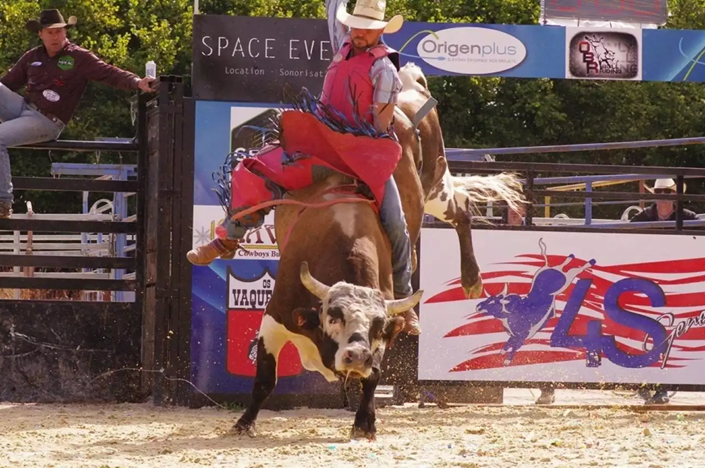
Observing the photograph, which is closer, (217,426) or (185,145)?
(217,426)

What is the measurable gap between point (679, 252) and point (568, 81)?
34.6 meters

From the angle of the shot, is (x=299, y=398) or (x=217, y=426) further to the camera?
(x=299, y=398)

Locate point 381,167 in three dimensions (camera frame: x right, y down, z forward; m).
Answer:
(0.16, -0.37, 13.14)

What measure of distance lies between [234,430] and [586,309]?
522cm

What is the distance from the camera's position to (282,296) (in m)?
12.5

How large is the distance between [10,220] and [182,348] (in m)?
1.48

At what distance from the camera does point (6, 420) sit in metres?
13.8

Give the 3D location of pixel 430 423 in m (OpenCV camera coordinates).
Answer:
(0.48, 1.17, 14.38)

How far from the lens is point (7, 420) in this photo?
45.0ft

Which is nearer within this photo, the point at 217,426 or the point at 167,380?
the point at 217,426

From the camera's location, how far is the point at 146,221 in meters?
16.5

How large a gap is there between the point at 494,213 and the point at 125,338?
1075cm

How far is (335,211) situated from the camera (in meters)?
12.6

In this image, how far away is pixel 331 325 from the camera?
11.1m

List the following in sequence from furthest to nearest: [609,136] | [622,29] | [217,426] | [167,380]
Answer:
[609,136] > [622,29] > [167,380] > [217,426]

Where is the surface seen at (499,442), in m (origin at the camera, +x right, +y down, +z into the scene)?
(0.76, 1.07, 11.99)

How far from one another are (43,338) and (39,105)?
1.61m

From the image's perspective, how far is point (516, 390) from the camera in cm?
2094

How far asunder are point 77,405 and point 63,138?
29.0 m

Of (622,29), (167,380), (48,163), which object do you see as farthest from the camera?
(48,163)

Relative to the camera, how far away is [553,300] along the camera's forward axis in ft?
55.9

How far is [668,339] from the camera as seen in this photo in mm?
17391
